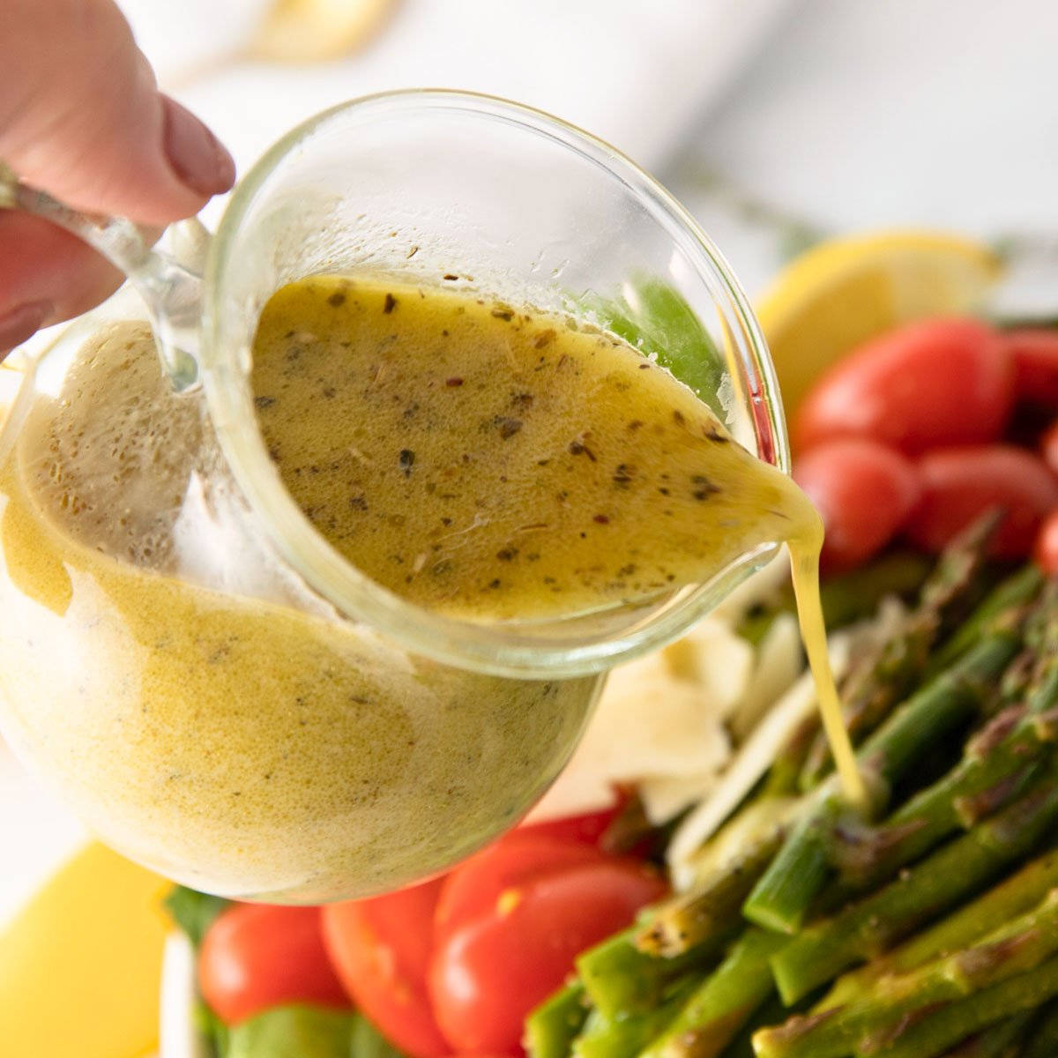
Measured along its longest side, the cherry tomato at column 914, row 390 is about 40 millimetres.
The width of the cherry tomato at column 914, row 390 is 22 millimetres.
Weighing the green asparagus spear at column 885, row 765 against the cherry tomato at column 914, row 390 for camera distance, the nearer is the green asparagus spear.
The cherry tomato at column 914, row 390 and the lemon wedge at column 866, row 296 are 28 millimetres apart.
